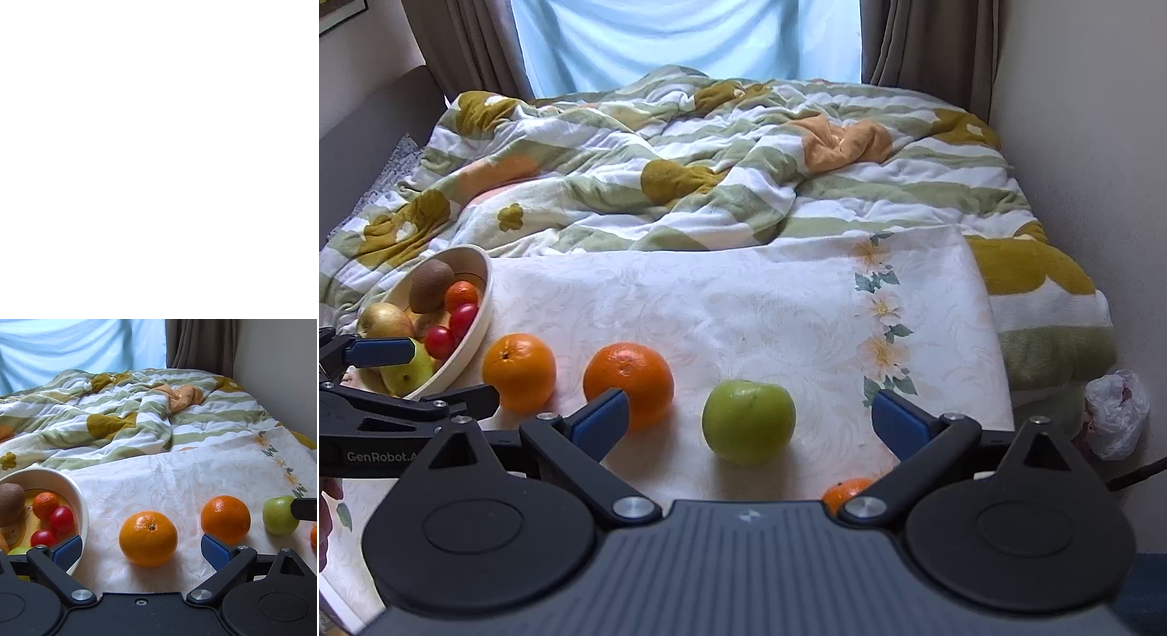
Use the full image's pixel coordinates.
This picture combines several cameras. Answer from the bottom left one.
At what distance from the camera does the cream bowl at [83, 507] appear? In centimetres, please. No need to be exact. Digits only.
21
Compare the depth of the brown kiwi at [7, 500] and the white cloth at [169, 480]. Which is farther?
white cloth
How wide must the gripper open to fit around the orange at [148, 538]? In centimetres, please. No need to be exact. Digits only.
6
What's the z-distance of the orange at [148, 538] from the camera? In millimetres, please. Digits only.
179
